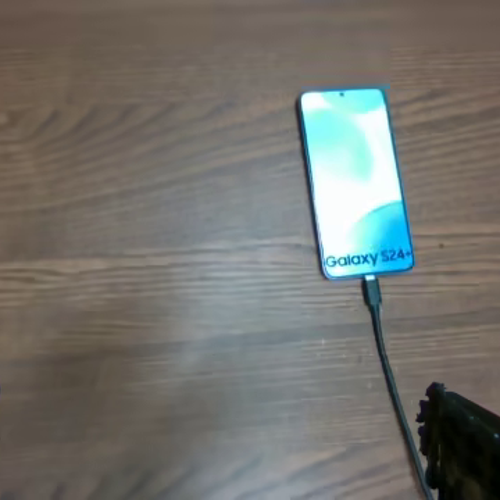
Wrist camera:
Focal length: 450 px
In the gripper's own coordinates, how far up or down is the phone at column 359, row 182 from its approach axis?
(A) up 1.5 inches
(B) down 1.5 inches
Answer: B
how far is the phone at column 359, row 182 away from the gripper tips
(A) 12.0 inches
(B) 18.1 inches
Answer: A
